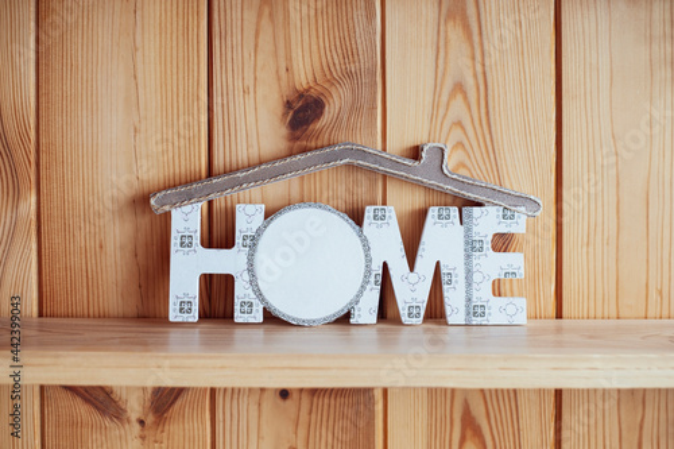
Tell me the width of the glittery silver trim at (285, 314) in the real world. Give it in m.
0.094 m, roughly.

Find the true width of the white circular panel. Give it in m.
Approximately 0.092 m.

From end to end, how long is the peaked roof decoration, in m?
My estimate is 0.303 m.

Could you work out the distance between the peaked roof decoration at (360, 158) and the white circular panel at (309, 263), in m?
0.091 m

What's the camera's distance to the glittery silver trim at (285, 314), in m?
0.502 m from the camera.

